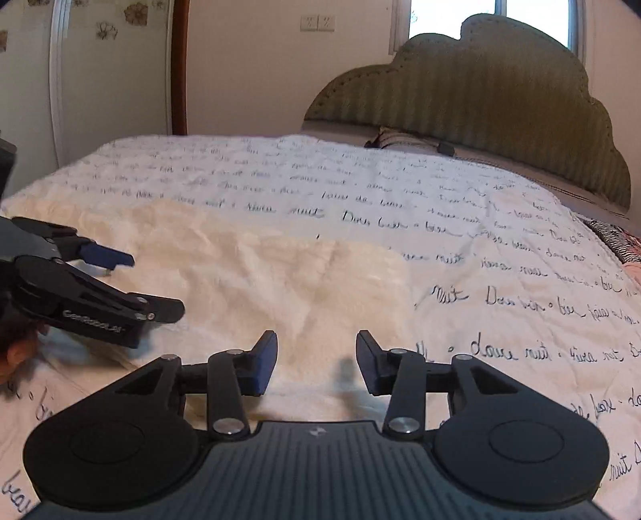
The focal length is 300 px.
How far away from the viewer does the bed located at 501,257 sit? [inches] about 13.3 in
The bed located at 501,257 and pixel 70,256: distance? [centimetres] about 46.8 cm
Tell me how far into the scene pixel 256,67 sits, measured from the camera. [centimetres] about 137.6 cm
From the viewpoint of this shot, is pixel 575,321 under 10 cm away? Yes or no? no
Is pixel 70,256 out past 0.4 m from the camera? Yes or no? no
